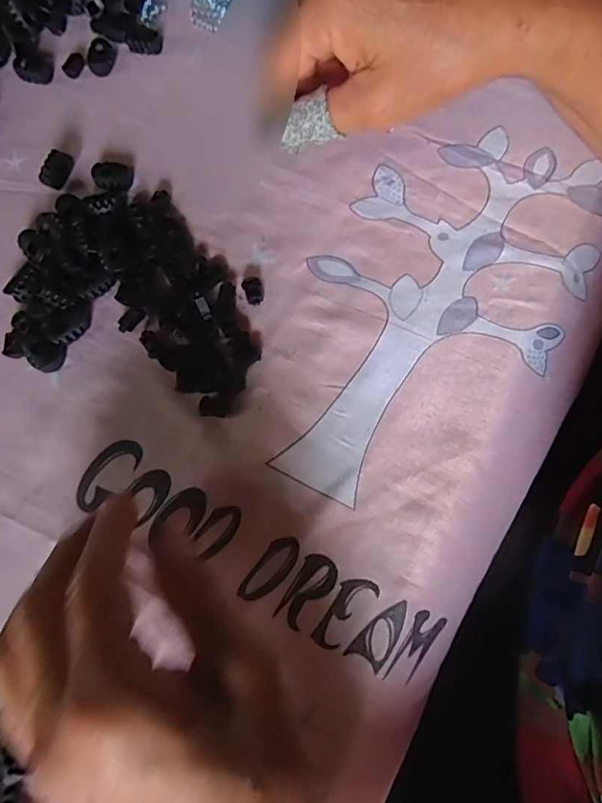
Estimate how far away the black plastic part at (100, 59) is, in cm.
31.9
